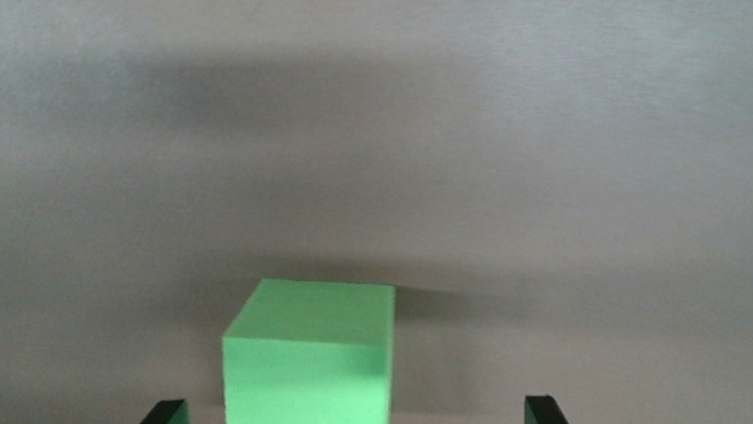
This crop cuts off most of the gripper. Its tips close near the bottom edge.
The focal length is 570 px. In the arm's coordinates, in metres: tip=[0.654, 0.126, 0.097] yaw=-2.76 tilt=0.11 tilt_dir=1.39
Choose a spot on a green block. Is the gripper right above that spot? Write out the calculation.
Green block: pixel (309, 343)
Spot straight below the gripper: (373, 332)
Offset right in the image ≈ -0.022 m
Offset up in the image ≈ 0.000 m
Image right, in the arm's axes = (cos(yaw), sin(yaw)) = (cos(-2.76), sin(-2.76)) = (-0.928, -0.372)
Image up, in the arm's axes = (-sin(yaw), cos(yaw)) = (0.372, -0.928)
Move = offset right × image right + offset up × image up = -0.022 × (-0.928, -0.372) + 0.000 × (0.372, -0.928) = (0.020, 0.008) m
Goal = tip + move = (0.654, 0.126) + (0.020, 0.008) = (0.674, 0.134) m
Length of the move = √(0.020² + 0.008²) = 0.022 m
Lined up (within 0.02 m)? 0.022 ≥ 0.02, so no
